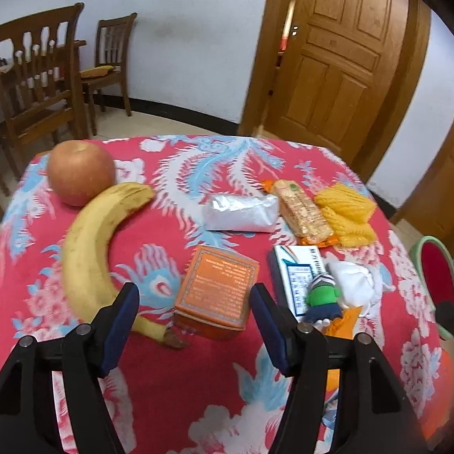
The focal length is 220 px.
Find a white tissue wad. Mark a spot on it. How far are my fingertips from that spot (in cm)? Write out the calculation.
Where the fingertips would meet: pixel (196, 288), depth ≈ 13.1 cm
White tissue wad: pixel (225, 212), depth ≈ 19.1 cm
Forward = object depth − fingertip depth = 19.1 − 13.1 = 6.0 cm
Right of the fingertips ≈ 2.5 cm
Down from the fingertips ≈ -5.3 cm
Straight-line distance = √(forward² + right² + down²) = √(6.0² + 2.5² + (-5.3)²) = 8.4 cm
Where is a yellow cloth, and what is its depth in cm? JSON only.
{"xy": [347, 202], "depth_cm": 21.9}
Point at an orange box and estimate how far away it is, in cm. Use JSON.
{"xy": [211, 305], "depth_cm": 11.8}
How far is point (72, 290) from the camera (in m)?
0.128
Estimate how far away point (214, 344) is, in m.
0.143
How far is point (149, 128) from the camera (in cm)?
143.2
